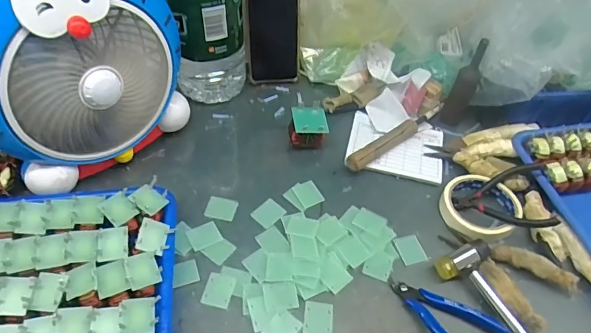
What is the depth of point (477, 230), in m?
0.527
